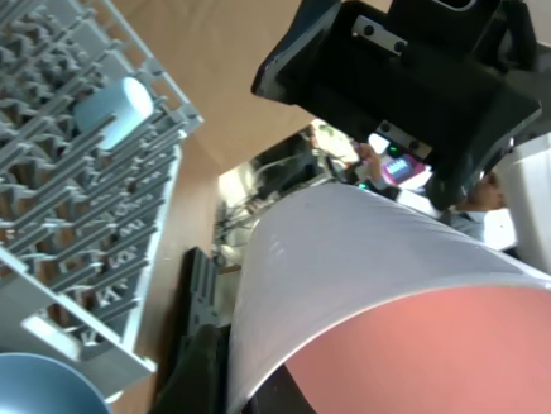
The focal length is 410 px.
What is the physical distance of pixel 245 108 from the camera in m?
0.905

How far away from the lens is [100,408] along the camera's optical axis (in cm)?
32.5

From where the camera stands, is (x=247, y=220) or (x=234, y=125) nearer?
(x=234, y=125)

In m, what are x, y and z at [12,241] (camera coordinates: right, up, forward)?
(-0.238, -0.031, 0.346)

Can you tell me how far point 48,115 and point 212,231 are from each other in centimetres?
43.7

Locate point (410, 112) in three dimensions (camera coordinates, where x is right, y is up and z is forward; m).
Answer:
(0.075, 0.054, 0.241)

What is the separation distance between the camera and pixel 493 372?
10.3 cm

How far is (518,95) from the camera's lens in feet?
0.659

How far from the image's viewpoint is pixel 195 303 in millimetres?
579

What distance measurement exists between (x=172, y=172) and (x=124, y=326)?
31.0 cm

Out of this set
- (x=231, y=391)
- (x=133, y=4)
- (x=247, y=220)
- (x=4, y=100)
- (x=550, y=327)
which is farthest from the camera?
(x=247, y=220)

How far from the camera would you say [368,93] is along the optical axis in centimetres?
24.6

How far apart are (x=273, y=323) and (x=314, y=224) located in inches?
1.40

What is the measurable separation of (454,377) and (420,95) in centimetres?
16.9

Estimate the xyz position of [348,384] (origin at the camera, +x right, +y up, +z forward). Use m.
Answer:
(0.020, -0.050, 0.119)

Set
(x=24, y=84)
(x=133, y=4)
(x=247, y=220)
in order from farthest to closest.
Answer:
(x=247, y=220) > (x=133, y=4) > (x=24, y=84)

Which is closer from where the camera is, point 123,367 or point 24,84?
point 123,367

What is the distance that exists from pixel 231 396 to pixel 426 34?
221 mm

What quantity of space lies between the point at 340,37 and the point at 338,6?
0.024 m

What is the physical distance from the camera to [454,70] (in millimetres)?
224

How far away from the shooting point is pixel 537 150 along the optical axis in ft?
1.194

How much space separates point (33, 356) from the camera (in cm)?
28.5

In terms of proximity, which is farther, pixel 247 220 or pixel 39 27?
pixel 247 220
